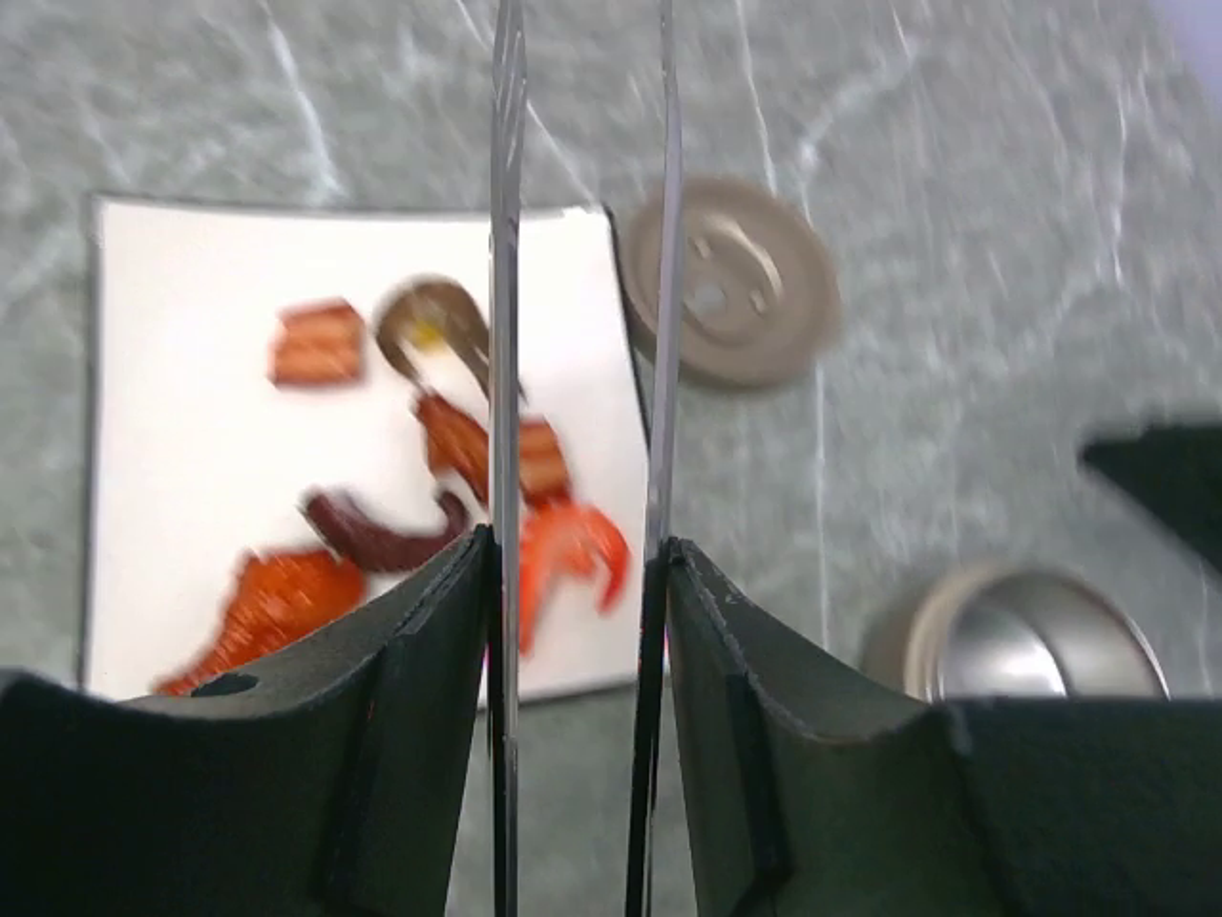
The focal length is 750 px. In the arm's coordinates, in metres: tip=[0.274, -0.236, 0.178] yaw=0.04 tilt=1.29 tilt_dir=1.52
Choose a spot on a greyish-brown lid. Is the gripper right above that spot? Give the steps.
Greyish-brown lid: at (760, 297)
Going straight down, the gripper lands at: (480, 658)
Gap right in the picture ≈ 0.120 m
Gap up in the picture ≈ 0.176 m
Picture right, in the arm's axes = (cos(yaw), sin(yaw)) = (cos(0.04), sin(0.04)) = (0.999, 0.040)
Picture up, in the arm's axes = (-sin(yaw), cos(yaw)) = (-0.040, 0.999)
Move = gap right * picture right + gap up * picture up = 0.120 * (0.999, 0.040) + 0.176 * (-0.040, 0.999) = (0.113, 0.181) m
Goal = tip + move = (0.274, -0.236) + (0.113, 0.181) = (0.387, -0.055) m
Distance to move = sqrt(0.113^2 + 0.181^2) = 0.213 m
Lined up (within 0.02 m)? 0.213 >= 0.02, so no
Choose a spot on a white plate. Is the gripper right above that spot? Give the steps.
White plate: at (205, 453)
Going straight down, the gripper lands at: (480, 658)
Gap right in the picture ≈ -0.110 m
Gap up in the picture ≈ 0.068 m
Picture right, in the arm's axes = (cos(yaw), sin(yaw)) = (cos(0.04), sin(0.04)) = (0.999, 0.040)
Picture up, in the arm's axes = (-sin(yaw), cos(yaw)) = (-0.040, 0.999)
Move = gap right * picture right + gap up * picture up = -0.110 * (0.999, 0.040) + 0.068 * (-0.040, 0.999) = (-0.113, 0.064) m
Goal = tip + move = (0.274, -0.236) + (-0.113, 0.064) = (0.161, -0.172) m
Distance to move = sqrt((-0.113)^2 + 0.064^2) = 0.130 m
Lined up (within 0.02 m)? 0.130 >= 0.02, so no
